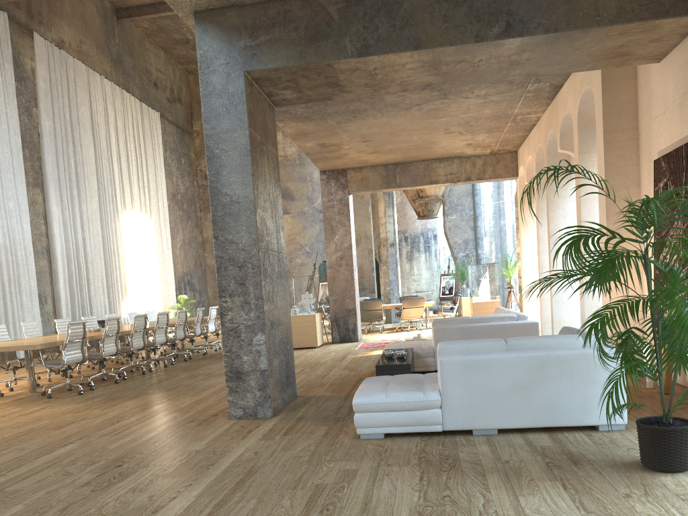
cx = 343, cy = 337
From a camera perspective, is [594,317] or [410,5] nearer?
[594,317]

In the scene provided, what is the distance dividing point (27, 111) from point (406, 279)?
52.0ft

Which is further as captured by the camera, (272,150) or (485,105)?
(485,105)

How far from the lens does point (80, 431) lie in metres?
5.74

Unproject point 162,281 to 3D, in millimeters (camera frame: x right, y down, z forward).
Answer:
(-6994, -2163, 22807)

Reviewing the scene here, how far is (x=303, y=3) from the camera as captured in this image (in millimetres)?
5348

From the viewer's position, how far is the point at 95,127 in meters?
18.5

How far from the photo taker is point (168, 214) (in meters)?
23.7

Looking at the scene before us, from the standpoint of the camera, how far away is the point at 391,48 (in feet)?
17.3

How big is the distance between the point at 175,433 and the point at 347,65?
3.74 meters

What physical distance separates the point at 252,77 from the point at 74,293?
43.4 feet

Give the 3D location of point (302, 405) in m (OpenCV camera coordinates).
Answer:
(-0.44, 0.72, 6.25)

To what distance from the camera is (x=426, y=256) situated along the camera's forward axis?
26.2 m

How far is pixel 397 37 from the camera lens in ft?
17.3

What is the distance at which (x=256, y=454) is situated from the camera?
4433mm

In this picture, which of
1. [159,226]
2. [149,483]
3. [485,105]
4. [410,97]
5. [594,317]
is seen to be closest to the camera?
[594,317]

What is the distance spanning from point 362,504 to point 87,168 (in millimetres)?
17821

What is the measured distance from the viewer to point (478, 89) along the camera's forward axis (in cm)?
829

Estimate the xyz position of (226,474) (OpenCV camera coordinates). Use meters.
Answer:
(-0.79, 0.92, 4.00)

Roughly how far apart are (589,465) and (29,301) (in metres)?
15.0

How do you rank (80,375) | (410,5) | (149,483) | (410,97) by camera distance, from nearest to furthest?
(149,483) < (410,5) < (410,97) < (80,375)

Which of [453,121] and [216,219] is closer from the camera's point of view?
[216,219]

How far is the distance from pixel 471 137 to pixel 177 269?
1654 cm
